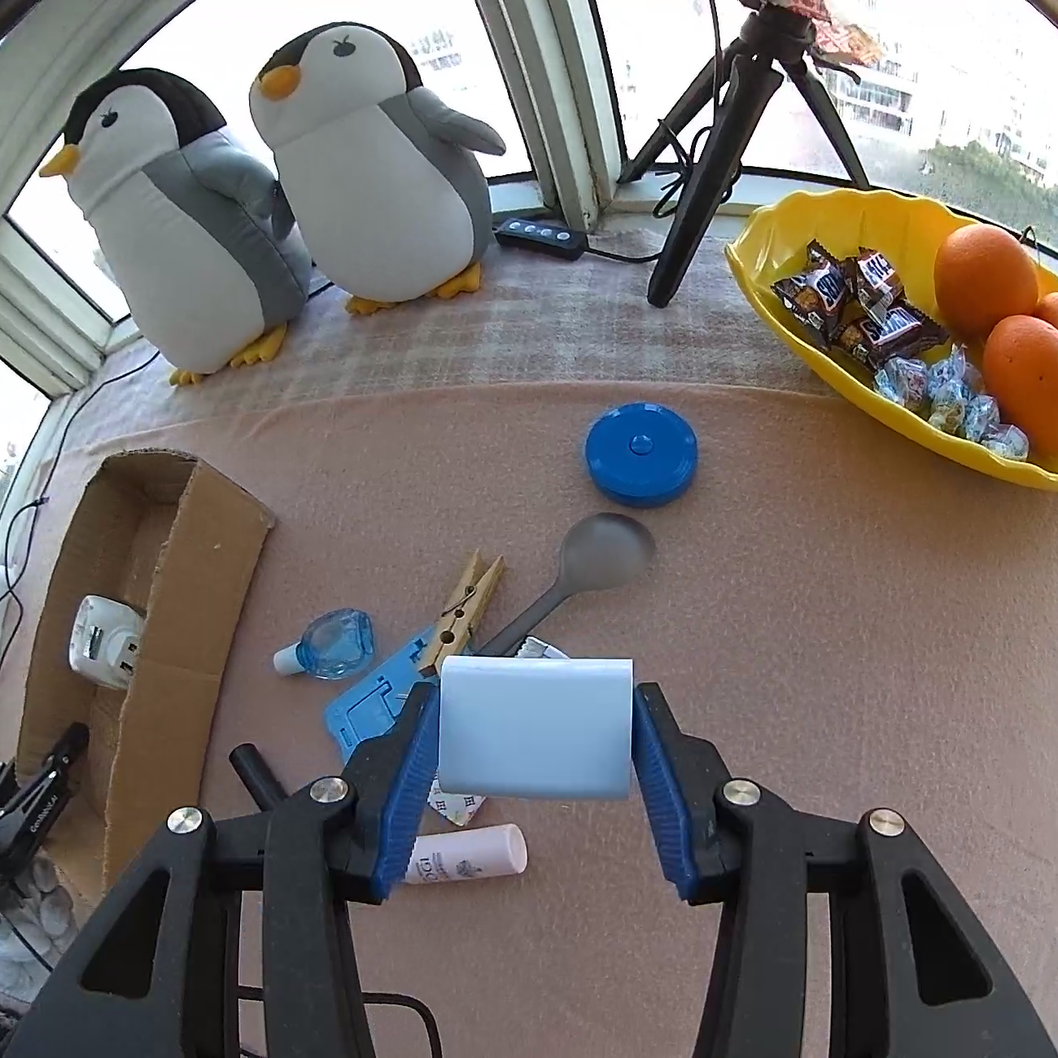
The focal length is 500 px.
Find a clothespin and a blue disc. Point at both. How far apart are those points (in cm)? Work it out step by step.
Clothespin: at (474, 589), depth ≈ 20.4 cm
Blue disc: at (642, 453), depth ≈ 21.0 cm
Offset in the image plane ≈ 9.2 cm
Depth offset = 21.0 - 20.4 = 0.6 cm
Total distance = √(offset in the image plane² + depth offset²) = √(9.2² + 0.6²) = 9.2 cm
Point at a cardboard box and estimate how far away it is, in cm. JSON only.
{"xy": [167, 560], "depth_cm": 18.9}
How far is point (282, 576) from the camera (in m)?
0.250
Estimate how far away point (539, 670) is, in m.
0.114
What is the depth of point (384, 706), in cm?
20.6
